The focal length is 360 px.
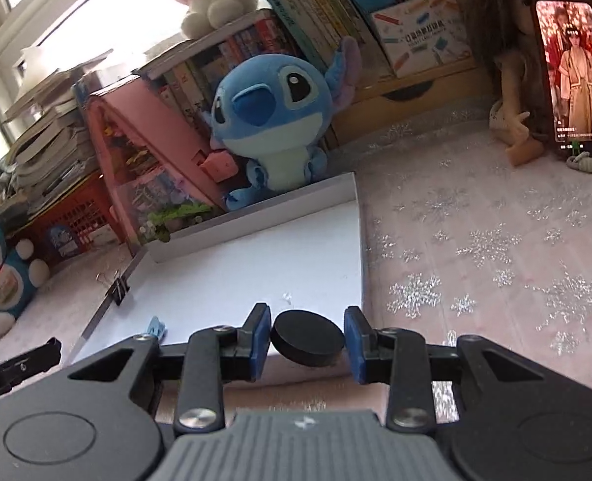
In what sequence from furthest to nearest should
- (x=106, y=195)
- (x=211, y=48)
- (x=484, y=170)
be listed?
1. (x=106, y=195)
2. (x=211, y=48)
3. (x=484, y=170)

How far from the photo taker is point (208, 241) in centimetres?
45.5

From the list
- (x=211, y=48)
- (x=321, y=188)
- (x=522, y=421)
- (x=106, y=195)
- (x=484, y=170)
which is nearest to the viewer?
(x=522, y=421)

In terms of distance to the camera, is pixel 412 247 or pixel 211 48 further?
pixel 211 48

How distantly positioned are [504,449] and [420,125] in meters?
0.456

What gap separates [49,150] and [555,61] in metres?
0.731

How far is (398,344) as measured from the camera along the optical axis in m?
0.088

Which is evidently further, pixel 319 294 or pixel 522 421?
pixel 319 294

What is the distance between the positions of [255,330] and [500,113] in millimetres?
390

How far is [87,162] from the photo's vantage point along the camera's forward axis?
527 millimetres

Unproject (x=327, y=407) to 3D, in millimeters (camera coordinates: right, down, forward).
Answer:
(19, 105, 213)

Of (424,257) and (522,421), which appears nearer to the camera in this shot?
(522,421)

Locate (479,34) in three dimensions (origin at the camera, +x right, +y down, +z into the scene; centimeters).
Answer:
(20.4, -22.8, 32.4)

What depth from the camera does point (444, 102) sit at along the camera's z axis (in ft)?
1.428

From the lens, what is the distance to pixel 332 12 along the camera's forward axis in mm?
455

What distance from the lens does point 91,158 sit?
0.535 meters

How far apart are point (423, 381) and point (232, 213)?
382 mm

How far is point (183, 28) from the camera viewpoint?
0.485 metres

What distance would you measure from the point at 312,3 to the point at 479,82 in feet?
0.862

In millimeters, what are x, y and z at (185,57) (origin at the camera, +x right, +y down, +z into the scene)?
(-165, -268, 477)

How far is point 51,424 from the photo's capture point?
4.8cm

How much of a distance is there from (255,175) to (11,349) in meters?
0.522

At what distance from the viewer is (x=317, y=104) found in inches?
15.17
